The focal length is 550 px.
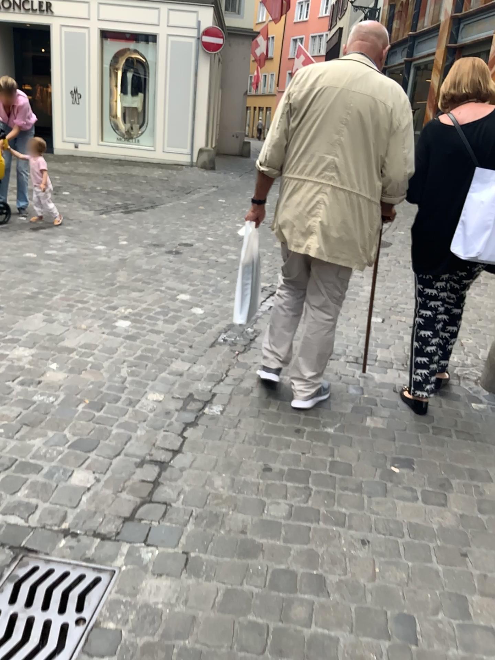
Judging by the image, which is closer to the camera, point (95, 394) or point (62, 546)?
point (62, 546)

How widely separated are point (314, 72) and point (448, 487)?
167cm

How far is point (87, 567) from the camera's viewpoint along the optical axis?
1.64 meters

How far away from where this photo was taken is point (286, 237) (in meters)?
2.32

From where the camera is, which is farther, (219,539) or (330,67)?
(330,67)

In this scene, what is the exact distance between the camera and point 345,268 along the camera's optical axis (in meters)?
2.36

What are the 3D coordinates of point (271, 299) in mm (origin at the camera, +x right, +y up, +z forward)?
(119, 117, 2711)

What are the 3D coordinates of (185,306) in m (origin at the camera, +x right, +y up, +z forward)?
(-0.42, 0.11, 3.84)

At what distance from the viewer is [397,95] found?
7.07 feet

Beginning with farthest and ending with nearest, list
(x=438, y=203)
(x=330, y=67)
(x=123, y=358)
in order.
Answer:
(x=123, y=358)
(x=438, y=203)
(x=330, y=67)

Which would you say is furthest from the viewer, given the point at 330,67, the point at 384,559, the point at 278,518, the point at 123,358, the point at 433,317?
the point at 123,358

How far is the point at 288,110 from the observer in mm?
2189

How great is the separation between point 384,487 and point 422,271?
970 mm

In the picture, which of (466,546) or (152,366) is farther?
(152,366)

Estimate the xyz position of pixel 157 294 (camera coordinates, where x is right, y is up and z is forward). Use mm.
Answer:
(-649, 210, 4008)

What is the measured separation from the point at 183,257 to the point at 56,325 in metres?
1.84

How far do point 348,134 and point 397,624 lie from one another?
1672mm

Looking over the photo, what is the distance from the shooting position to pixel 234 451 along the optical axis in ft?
7.37

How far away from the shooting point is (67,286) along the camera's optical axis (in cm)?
396

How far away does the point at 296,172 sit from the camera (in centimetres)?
223

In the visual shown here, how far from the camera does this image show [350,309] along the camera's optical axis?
356 cm

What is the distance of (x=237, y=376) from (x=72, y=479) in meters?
1.12

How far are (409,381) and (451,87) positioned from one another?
130 centimetres
